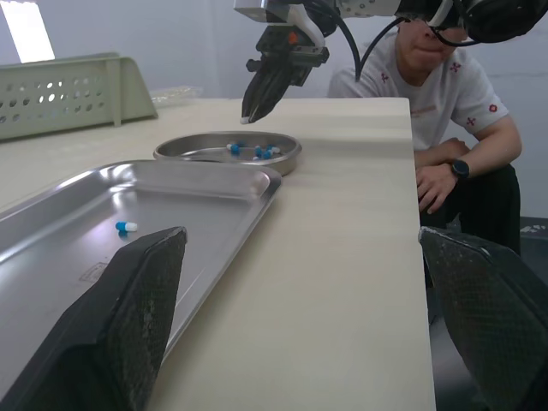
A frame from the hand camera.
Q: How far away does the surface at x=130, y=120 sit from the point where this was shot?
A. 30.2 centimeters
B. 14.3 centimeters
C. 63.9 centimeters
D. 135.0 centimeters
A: C
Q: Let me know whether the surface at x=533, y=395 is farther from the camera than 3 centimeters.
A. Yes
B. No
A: A
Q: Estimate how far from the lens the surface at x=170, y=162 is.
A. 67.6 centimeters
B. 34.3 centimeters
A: B
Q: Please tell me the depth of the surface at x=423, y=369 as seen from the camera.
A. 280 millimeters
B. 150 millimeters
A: B
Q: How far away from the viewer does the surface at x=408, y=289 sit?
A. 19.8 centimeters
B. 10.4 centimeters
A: A
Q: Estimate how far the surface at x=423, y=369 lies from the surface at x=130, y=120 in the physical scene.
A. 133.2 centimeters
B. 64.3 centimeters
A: B
